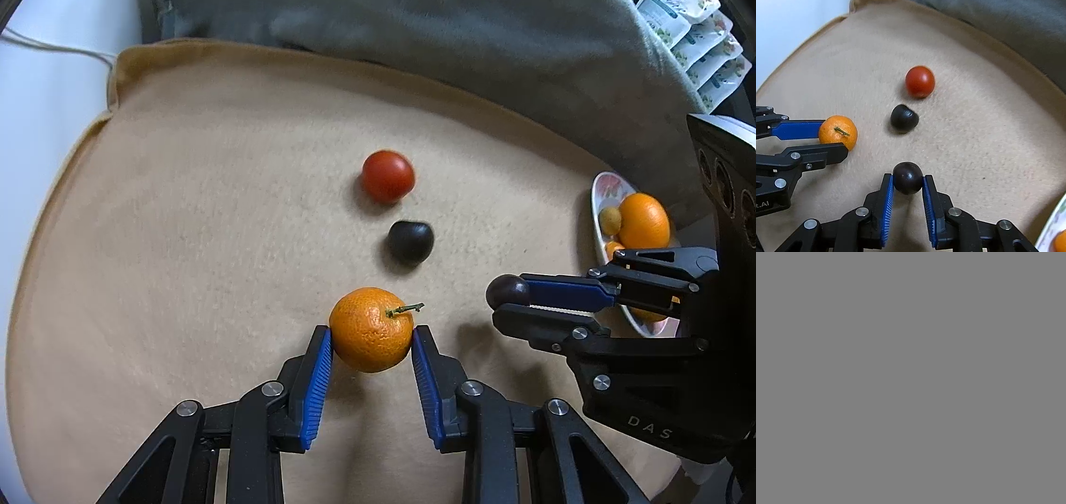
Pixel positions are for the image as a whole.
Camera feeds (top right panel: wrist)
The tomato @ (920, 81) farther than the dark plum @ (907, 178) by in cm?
5.2 centimeters
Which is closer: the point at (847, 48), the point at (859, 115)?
the point at (859, 115)
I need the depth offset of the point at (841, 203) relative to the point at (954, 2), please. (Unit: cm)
-2.5 centimeters
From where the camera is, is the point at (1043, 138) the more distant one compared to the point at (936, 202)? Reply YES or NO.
YES
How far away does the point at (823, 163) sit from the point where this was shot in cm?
11.6 centimeters
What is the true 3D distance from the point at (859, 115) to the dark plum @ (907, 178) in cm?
10.5 centimeters
